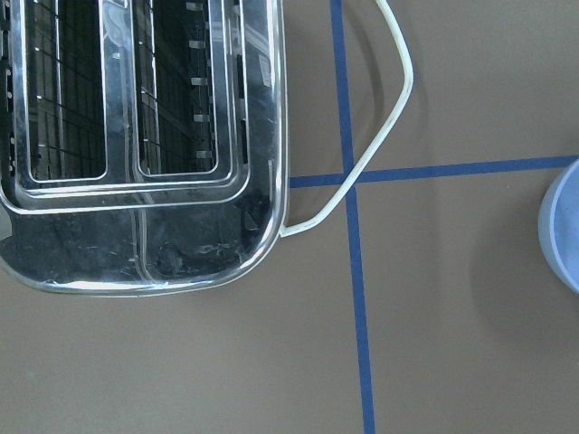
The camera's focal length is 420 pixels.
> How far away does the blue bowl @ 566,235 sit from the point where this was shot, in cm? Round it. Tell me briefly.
In camera coordinates, the blue bowl @ 566,235 has a depth of 37 cm.
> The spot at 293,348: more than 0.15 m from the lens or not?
yes
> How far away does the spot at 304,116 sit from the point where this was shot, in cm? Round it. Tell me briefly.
Seen from the camera, the spot at 304,116 lies at a depth of 37 cm.
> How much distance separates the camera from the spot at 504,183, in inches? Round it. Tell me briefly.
The spot at 504,183 sits 15 in from the camera.
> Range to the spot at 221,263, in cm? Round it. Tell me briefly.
From the lens, the spot at 221,263 is about 19 cm away.
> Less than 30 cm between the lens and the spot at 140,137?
yes
